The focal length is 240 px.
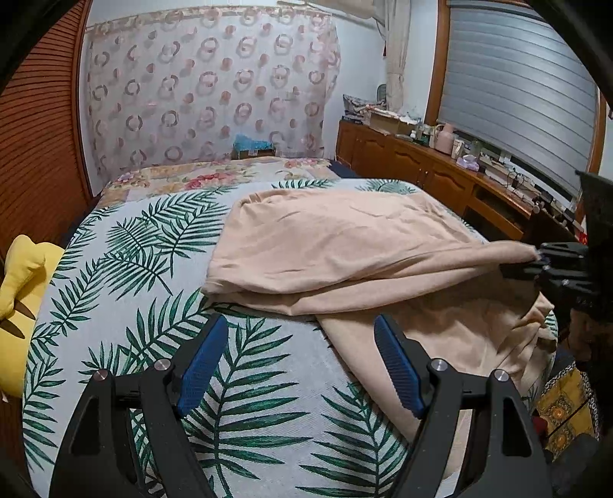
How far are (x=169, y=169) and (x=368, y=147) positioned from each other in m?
1.53

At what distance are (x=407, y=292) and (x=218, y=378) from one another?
0.15 metres

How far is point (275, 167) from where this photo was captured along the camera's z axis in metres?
1.28

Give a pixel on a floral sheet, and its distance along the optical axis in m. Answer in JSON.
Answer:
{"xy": [215, 176], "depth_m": 1.107}

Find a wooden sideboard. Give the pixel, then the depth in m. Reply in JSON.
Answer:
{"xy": [441, 169], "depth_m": 1.214}

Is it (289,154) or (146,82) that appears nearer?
(146,82)

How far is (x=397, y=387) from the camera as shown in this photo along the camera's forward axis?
0.08 meters

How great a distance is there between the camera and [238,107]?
5.364 ft

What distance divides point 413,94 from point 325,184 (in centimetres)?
198.6

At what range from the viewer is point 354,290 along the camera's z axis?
188 mm

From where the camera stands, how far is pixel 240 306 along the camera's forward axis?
0.19 meters

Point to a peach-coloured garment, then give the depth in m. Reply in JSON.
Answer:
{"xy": [345, 245], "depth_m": 0.218}

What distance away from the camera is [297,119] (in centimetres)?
186.1

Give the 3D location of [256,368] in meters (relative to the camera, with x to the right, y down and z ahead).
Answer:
(-0.030, 0.076, 0.147)

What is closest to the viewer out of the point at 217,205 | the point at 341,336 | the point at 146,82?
the point at 341,336

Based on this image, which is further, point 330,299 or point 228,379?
point 330,299

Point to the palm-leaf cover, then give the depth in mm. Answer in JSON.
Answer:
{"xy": [153, 268], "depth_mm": 204}

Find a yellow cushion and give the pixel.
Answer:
[23, 299]

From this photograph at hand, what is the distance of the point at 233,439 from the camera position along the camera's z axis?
0.10 m

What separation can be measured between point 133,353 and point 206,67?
2048 millimetres

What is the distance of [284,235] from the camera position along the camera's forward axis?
23.4 cm

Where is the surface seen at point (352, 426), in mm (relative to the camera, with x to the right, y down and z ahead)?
(33, 107, 120)
